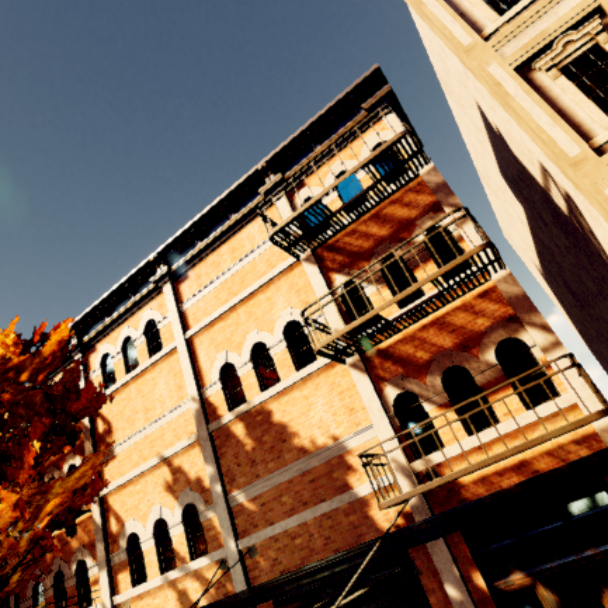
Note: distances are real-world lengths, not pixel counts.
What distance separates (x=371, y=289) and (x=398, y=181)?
2.22 metres

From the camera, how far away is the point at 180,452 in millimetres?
10505

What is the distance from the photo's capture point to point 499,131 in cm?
968

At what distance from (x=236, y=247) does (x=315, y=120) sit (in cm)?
356

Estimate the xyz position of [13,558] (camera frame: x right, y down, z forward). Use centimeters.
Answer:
(-531, 464, 790)

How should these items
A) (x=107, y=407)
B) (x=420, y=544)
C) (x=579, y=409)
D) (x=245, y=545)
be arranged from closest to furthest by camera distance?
(x=579, y=409)
(x=420, y=544)
(x=245, y=545)
(x=107, y=407)

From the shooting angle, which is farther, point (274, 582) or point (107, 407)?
point (107, 407)

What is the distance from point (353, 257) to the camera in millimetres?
9472

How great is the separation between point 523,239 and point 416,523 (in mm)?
12353

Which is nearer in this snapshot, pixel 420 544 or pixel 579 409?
pixel 579 409

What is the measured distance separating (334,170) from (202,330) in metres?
5.00

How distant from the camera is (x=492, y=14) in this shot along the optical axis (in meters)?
8.22

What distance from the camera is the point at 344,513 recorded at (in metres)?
8.12

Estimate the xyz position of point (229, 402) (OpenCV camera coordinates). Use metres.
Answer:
(-1.75, 2.29, 10.32)

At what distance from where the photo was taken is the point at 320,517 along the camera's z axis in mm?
8326

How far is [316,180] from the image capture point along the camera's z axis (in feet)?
34.6

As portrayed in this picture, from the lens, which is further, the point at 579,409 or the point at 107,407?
the point at 107,407

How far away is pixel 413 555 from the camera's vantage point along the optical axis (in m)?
7.36

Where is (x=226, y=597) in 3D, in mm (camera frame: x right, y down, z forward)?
(-1497, 5633, 8469)

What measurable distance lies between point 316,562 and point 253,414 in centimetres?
311

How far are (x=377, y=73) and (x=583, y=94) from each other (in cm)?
449

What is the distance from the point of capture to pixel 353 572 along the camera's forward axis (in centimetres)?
783

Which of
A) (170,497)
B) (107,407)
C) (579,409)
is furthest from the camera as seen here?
(107,407)
